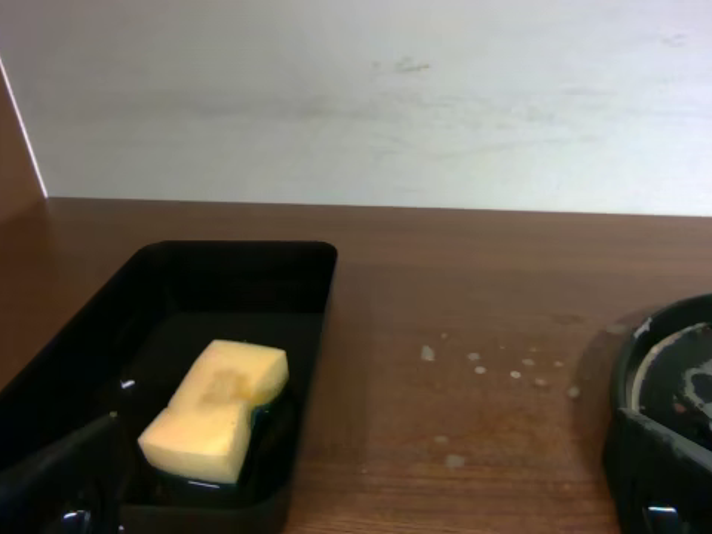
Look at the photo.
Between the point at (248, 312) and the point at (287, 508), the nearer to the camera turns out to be the point at (287, 508).
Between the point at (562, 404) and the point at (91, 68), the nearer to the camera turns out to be the point at (562, 404).
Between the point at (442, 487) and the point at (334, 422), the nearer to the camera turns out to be the point at (442, 487).
